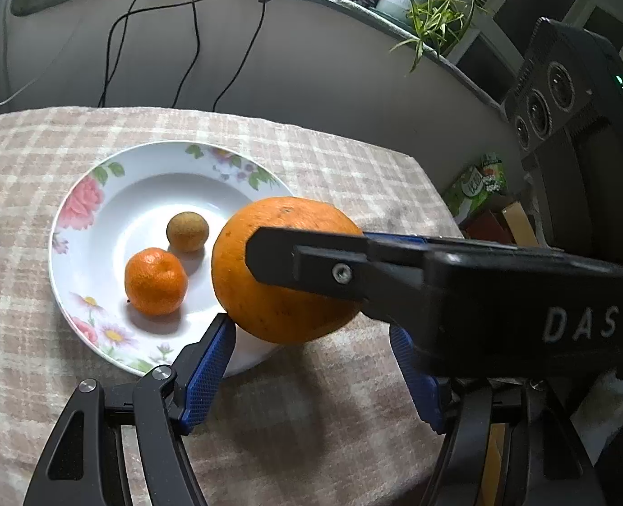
Query: Identify the one closer to the camera: the surface at (327, 117) or the mandarin located at (155, 280).
Result: mandarin located at (155, 280)
Query: Identify the one closer to the camera: the brown kiwi-like fruit located at (187, 231) or the surface at (295, 83).
Result: brown kiwi-like fruit located at (187, 231)
Query: Identify the one closer to the camera: the surface at (476, 91) or the plate located at (94, 197).
Result: plate located at (94, 197)
Query: Identify the one closer to the camera: the surface at (318, 169) or the surface at (293, 338).
Result: surface at (293, 338)
Query: Identify the one closer to the camera: the surface at (436, 444) or the surface at (388, 305).
Result: surface at (388, 305)
Query: I want to know how far the plate located at (94, 197) is from the brown kiwi-like fruit located at (187, 231). I need it in millimeters. Leave out the unit.
Result: 76
